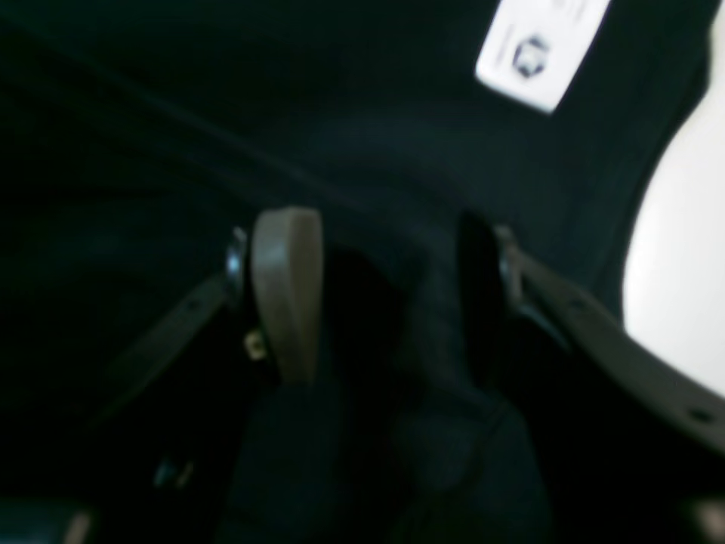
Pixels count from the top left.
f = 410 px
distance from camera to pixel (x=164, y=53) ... 13.3 centimeters.
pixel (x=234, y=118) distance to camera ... 13.5 centimeters.
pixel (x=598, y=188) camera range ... 13.9 centimeters.
